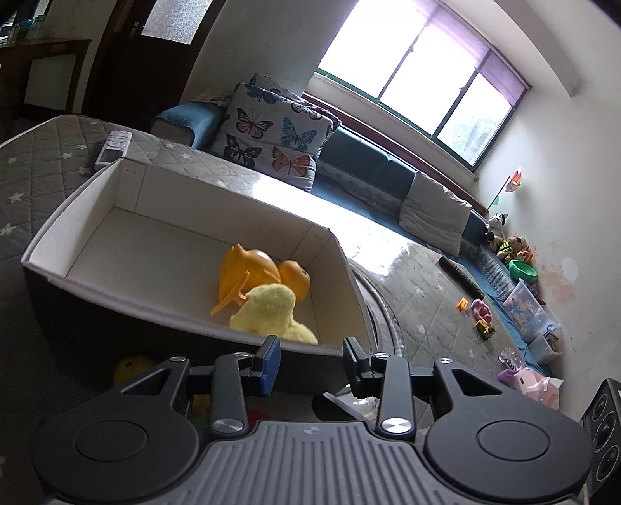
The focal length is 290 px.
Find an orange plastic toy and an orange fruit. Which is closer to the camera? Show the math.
Orange plastic toy: pixel (248, 267), depth ≈ 26.1 cm
Orange fruit: pixel (296, 278), depth ≈ 29.2 cm
Compare the depths: 26.1 < 29.2
Answer: orange plastic toy
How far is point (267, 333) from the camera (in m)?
0.216
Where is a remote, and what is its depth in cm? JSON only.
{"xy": [115, 149], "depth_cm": 35.7}
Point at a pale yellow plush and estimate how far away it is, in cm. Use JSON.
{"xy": [271, 306], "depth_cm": 22.5}
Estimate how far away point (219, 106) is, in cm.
137.5
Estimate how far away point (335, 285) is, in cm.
31.8
